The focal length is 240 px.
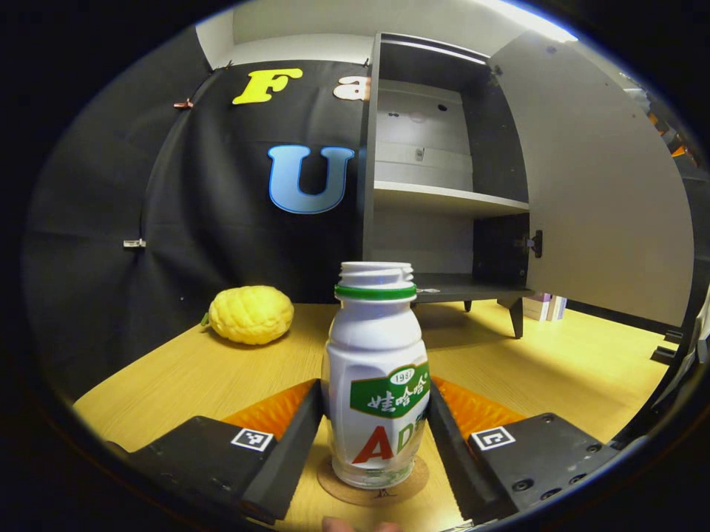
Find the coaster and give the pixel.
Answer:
(373, 496)

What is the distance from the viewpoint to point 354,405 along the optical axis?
9.2cm

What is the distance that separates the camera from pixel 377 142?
632 mm

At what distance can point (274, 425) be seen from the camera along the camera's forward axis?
0.254 ft

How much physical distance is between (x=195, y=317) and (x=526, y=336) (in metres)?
1.093

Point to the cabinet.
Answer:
(443,185)

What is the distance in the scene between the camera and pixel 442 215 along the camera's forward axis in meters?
0.627

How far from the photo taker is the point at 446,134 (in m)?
0.657

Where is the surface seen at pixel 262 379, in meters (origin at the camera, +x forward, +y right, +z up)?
(0.316, -0.151, -0.203)

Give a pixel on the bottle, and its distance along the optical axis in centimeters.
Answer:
(376, 377), 9.0 centimeters

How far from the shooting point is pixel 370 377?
0.091 meters

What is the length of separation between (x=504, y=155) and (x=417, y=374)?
0.668 meters

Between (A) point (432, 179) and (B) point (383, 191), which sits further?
(A) point (432, 179)

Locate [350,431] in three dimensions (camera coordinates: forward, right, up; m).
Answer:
(0.092, -0.004, -0.095)

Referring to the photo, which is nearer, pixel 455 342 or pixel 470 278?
pixel 455 342

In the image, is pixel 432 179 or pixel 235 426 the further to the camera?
pixel 432 179

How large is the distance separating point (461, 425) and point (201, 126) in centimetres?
117.7

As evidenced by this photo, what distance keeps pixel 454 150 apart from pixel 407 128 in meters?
0.178

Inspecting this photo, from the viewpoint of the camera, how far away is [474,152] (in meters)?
0.638

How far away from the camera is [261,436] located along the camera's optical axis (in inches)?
2.56
